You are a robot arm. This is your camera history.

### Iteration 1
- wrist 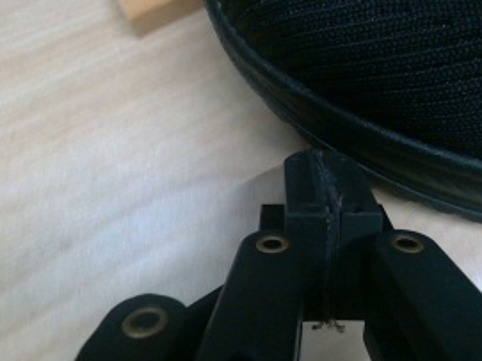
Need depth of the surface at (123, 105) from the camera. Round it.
13 centimeters

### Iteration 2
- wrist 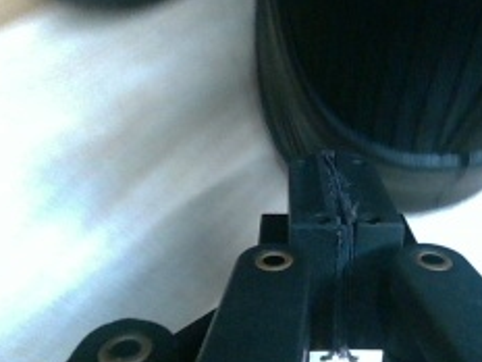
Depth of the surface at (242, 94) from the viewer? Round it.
16 centimeters
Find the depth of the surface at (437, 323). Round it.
6 centimeters

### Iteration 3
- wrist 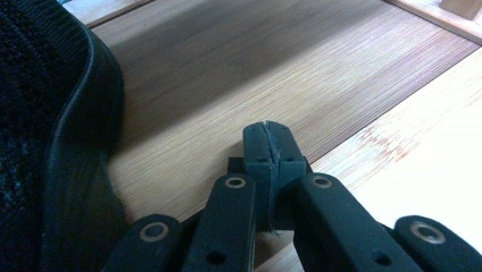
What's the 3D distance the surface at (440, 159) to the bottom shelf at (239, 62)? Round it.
11 centimeters
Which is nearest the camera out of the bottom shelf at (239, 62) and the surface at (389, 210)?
The surface at (389, 210)
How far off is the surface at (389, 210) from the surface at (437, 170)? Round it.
3 centimeters
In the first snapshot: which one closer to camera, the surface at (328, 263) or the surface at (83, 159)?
The surface at (328, 263)
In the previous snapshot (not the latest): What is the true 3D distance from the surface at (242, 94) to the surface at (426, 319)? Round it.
11 centimeters
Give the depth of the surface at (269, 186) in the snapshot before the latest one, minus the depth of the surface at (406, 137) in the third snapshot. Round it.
4 centimeters
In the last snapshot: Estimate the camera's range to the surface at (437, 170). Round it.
10 centimeters
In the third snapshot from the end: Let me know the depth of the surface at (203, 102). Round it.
13 centimeters
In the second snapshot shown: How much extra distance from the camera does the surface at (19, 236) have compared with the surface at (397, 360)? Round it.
7 centimeters
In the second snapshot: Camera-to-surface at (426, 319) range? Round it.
6 centimeters
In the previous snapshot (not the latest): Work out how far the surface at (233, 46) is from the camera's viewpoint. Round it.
16 centimeters
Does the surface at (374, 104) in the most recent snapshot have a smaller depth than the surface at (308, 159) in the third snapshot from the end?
No
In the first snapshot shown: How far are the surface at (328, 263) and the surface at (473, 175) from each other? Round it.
4 centimeters
